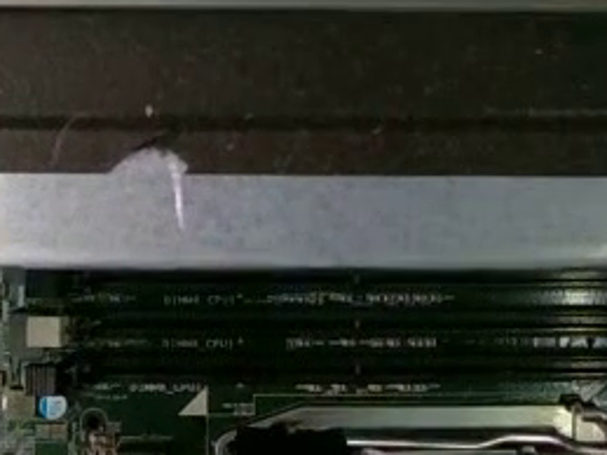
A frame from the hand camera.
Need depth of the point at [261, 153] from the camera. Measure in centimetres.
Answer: The camera is 6.6cm from the point at [261, 153].
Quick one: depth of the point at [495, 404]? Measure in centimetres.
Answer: Roughly 22.1cm.
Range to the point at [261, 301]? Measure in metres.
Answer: I'd say 0.215m.
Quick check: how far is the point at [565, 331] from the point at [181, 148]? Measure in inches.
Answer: My estimate is 6.8in.
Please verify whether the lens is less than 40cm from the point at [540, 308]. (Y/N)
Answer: Y
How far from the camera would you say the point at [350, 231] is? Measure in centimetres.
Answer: The point at [350, 231] sits about 6.7cm away.
